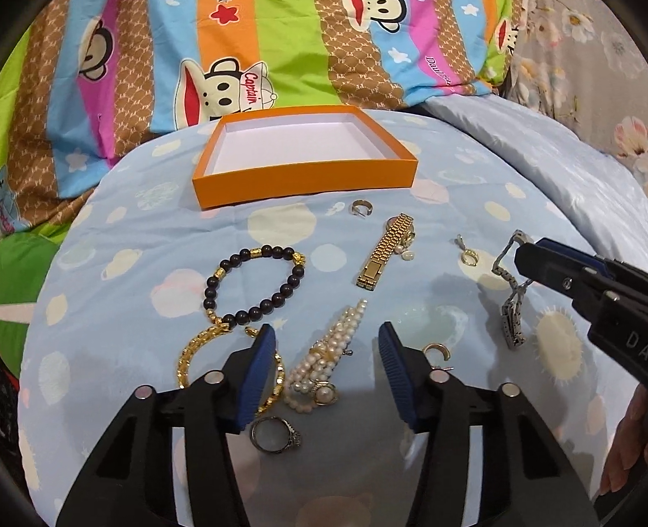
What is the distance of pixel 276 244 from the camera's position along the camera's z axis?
18.3 cm

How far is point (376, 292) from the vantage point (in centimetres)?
15.9

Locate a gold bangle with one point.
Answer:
(193,357)

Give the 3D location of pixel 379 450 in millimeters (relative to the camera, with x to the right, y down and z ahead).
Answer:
(27, 91, 97)

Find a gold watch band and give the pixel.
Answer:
[385,250]

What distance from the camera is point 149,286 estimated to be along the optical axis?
6.07 inches

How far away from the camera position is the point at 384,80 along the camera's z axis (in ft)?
1.484

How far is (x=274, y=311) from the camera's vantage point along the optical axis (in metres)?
0.148

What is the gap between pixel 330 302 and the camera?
153mm

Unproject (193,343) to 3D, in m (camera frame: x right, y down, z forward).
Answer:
(-0.076, 0.047, 0.129)

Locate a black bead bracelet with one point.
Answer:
(255, 283)

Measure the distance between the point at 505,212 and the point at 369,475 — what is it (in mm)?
278

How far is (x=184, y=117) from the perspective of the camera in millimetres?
389

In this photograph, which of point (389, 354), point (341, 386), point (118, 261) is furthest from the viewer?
point (118, 261)

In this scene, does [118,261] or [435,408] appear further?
[118,261]

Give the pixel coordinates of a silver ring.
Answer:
(276, 435)

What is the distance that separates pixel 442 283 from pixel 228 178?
7.31 inches

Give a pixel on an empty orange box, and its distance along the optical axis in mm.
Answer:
[305, 188], 221 mm

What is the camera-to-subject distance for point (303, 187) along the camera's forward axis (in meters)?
0.219

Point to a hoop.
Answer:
(360, 208)

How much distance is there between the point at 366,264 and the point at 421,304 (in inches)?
1.78

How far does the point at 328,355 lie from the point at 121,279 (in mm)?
173

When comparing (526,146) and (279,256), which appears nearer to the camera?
(279,256)
